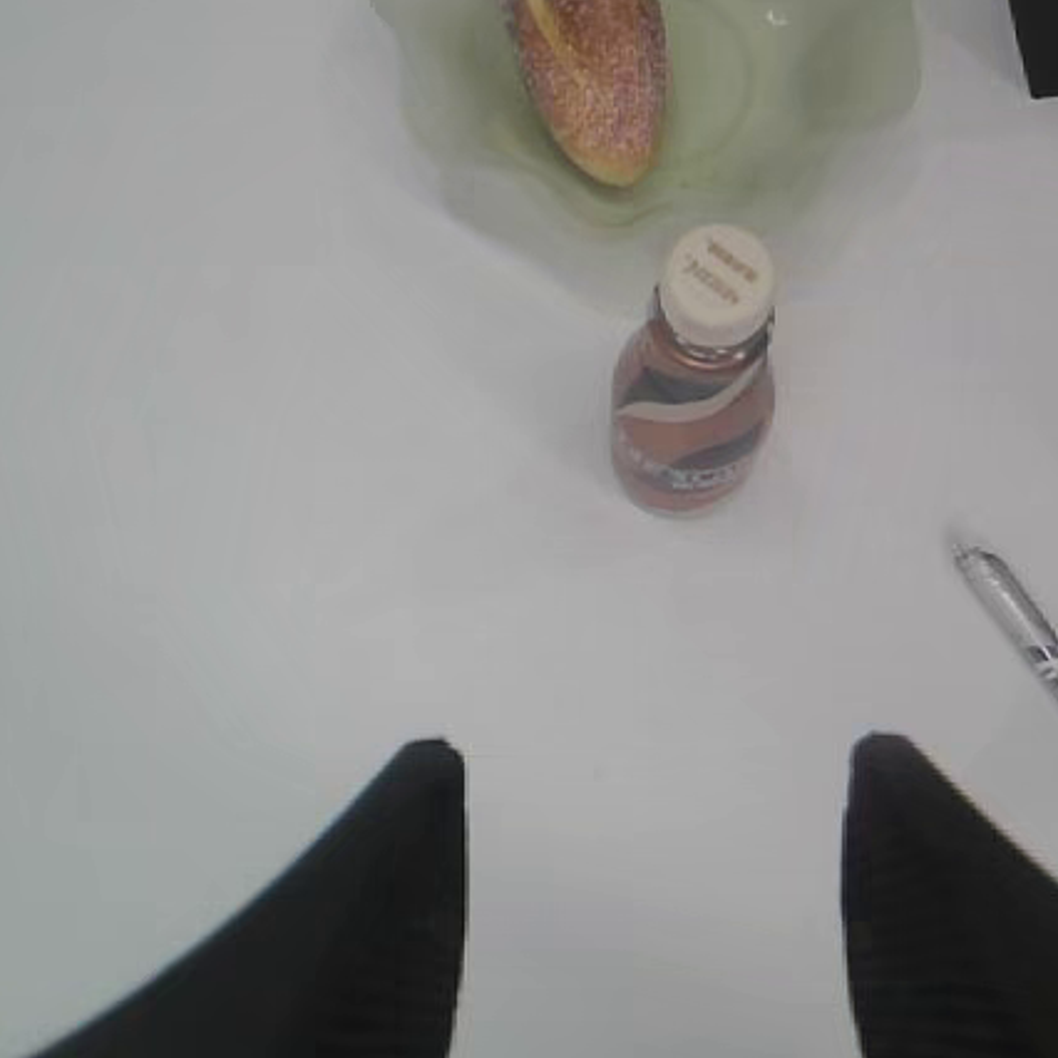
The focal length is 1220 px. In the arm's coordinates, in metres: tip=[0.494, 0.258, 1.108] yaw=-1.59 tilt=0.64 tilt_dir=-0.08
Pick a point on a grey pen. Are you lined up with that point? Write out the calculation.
Grey pen: pixel (989, 574)
Going straight down, the gripper lands at: (604, 838)
Error right in the picture ≈ 0.148 m
Error up in the picture ≈ 0.100 m
Picture right, in the arm's axes = (cos(yaw), sin(yaw)) = (cos(-1.59), sin(-1.59)) = (-0.019, -1.000)
Picture up, in the arm's axes = (-sin(yaw), cos(yaw)) = (1.000, -0.019)
Move = error right × picture right + error up × picture up = 0.148 × (-0.019, -1.000) + 0.100 × (1.000, -0.019) = (0.097, -0.150) m
Goal = tip + move = (0.494, 0.258) + (0.097, -0.150) = (0.591, 0.108) m
Length of the move = √(0.097² + (-0.150)²) = 0.179 m
Lined up (within 0.02 m)? 0.179 ≥ 0.02, so no
